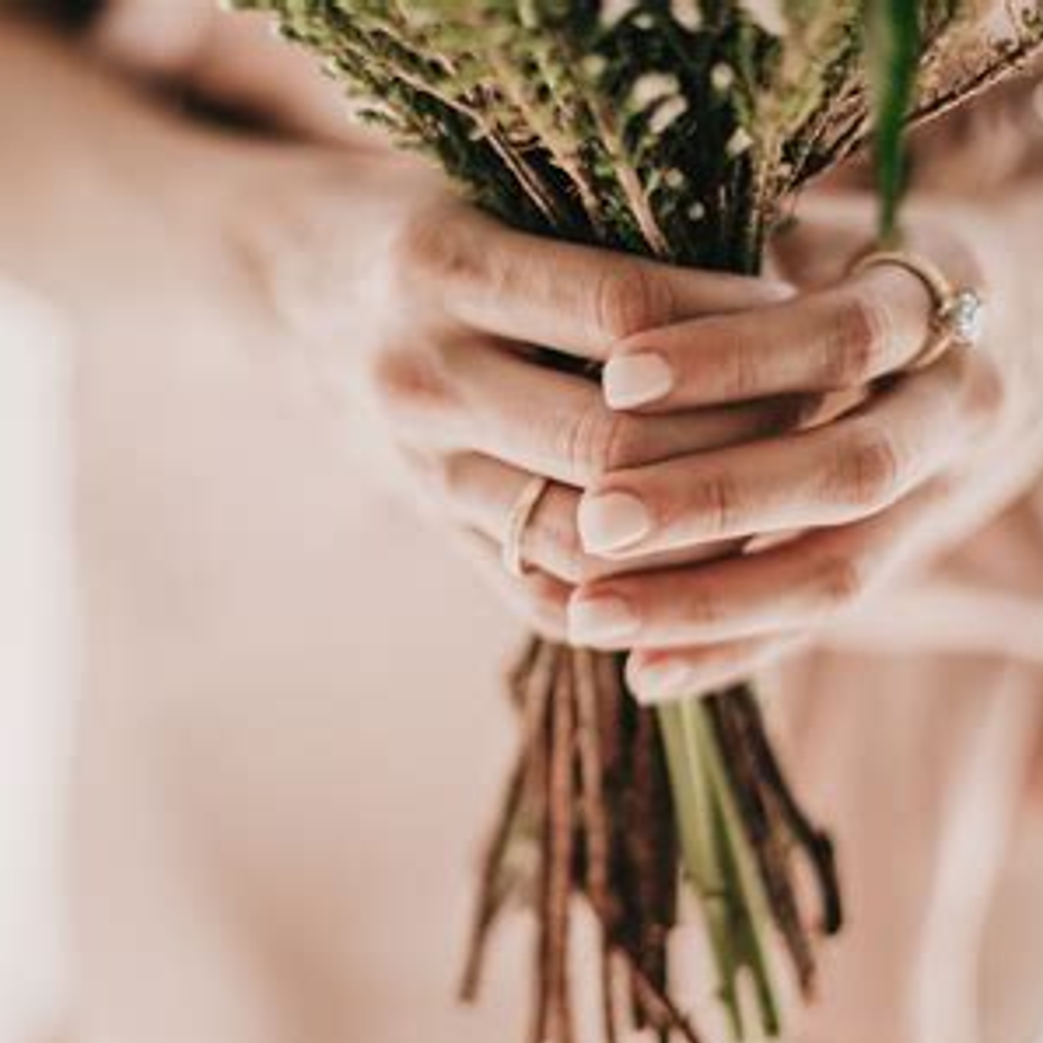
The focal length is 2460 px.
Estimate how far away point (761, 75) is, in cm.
36.8
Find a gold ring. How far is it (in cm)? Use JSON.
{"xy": [946, 302], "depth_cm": 43.1}
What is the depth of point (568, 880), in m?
0.480
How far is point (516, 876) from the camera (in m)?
0.518
